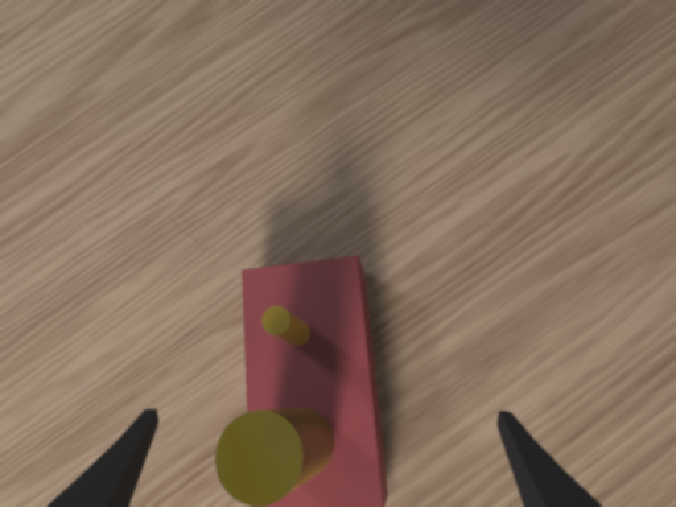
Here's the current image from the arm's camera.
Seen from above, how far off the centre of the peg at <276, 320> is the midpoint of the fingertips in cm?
4.0 cm
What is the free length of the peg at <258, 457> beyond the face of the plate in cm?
6.0 cm
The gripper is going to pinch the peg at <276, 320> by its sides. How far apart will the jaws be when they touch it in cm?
1.0 cm
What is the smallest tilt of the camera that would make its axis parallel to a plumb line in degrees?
18 degrees
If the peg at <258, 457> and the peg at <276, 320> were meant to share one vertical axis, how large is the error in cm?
4.2 cm
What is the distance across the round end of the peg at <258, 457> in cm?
2.5 cm
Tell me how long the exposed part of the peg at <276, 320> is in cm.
3.6 cm
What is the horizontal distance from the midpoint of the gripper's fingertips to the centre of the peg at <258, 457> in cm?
2.6 cm
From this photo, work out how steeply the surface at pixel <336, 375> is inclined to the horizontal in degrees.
0 degrees
